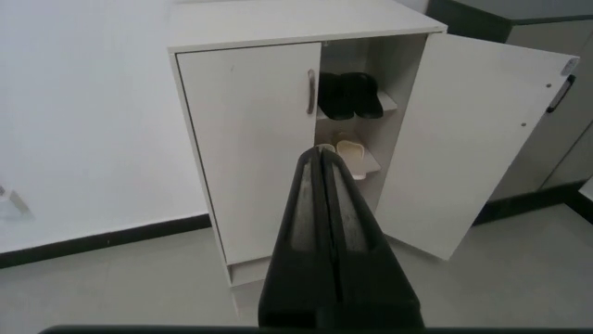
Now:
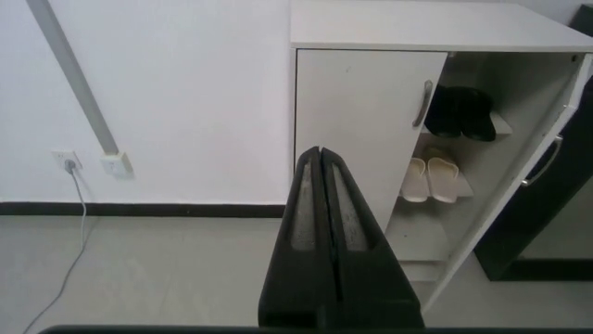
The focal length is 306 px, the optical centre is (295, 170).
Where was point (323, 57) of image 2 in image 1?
[203, 59]
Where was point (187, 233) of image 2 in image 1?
[111, 264]
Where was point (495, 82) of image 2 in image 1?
[377, 65]
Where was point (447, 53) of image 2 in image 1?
[321, 43]
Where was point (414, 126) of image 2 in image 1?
[309, 114]
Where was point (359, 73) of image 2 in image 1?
[243, 71]
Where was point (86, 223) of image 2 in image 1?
out of view
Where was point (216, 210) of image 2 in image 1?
[139, 233]
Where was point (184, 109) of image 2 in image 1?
[78, 132]
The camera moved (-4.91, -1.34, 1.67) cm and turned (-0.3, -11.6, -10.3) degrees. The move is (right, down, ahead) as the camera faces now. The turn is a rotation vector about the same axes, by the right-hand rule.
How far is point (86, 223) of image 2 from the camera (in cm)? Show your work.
Same point in image 1: out of view, so can't triangulate
Estimated depth ≈ 97.7 cm
